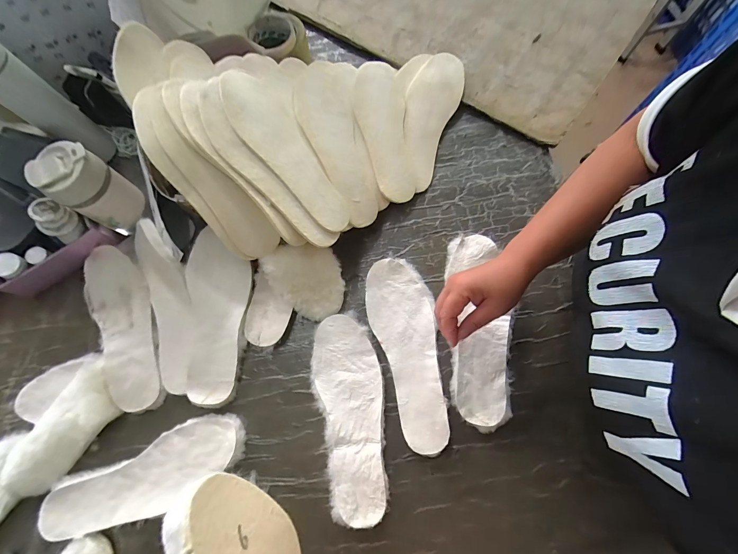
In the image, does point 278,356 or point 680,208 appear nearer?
point 680,208

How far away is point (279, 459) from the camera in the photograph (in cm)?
46.9

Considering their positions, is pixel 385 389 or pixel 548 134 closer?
pixel 385 389

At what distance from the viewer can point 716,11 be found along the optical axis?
1.304 m

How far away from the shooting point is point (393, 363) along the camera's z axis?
0.484 metres

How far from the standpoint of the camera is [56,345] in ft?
1.728

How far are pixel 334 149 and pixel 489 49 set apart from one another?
376 millimetres

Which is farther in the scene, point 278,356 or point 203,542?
point 278,356

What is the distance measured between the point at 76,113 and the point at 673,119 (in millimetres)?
783

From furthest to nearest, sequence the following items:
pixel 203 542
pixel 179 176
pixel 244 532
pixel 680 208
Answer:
pixel 179 176, pixel 244 532, pixel 203 542, pixel 680 208

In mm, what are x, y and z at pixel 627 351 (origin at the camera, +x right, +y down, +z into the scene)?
(206, 59, 264)

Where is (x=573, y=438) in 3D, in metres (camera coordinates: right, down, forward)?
(0.273, 0.215, 0.441)

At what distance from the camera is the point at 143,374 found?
498mm

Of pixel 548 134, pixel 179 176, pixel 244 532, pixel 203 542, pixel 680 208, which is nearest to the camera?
pixel 680 208

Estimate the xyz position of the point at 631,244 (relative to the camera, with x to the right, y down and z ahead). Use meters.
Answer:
(0.215, -0.027, 0.270)

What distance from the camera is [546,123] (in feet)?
1.878

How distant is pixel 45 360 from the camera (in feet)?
1.707

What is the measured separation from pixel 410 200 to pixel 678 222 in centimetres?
36.6

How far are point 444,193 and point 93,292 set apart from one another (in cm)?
59.9

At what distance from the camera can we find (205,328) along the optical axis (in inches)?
19.86

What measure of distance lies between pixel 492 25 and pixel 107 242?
0.820 meters

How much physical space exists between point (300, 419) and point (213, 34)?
2.080 feet

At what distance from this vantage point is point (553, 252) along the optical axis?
14.88 inches
